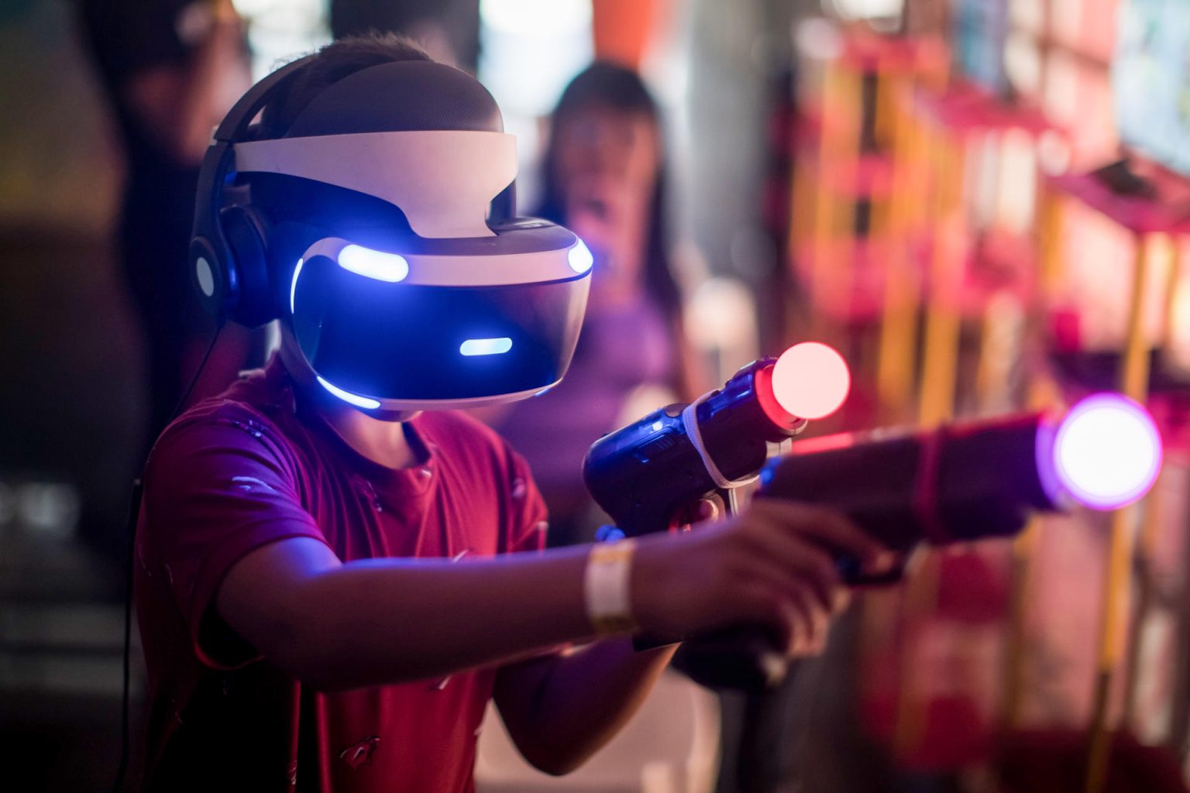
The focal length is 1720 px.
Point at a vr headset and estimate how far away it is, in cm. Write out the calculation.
Position in the image: (408, 273)
Edge pixels: (219, 128), (569, 359)
Span in the image = √((569 - 219)² + (359 - 128)²) = 419 px
Real span ≈ 24.1 cm
Distance = focal length · real span / span in the image = 1720 · 24.1 / 419 = 98.9 cm
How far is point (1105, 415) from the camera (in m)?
0.822
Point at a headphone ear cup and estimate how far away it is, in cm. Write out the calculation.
Position in the image: (249, 266)
Edge pixels: (241, 207), (257, 326)
Span in the image = √((257 - 241)² + (326 - 207)²) = 120 px
Real span ≈ 7.2 cm
Distance = focal length · real span / span in the image = 1720 · 7.2 / 120 = 103.2 cm
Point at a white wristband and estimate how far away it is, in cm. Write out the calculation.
Position in the image: (610, 588)
Edge pixels: (610, 542), (610, 633)
Span in the image = 633 - 542 = 91 px
Real span ≈ 4.5 cm
Distance = focal length · real span / span in the image = 1720 · 4.5 / 91 = 85.1 cm
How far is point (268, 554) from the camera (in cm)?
94.1
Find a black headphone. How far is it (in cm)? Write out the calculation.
Position in the image: (235, 224)
Edge pixels: (225, 314), (256, 84)
Span in the image = √((256 - 225)² + (314 - 84)²) = 232 px
Real span ≈ 14.2 cm
Distance = focal length · real span / span in the image = 1720 · 14.2 / 232 = 105.3 cm
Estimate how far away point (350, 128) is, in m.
0.992
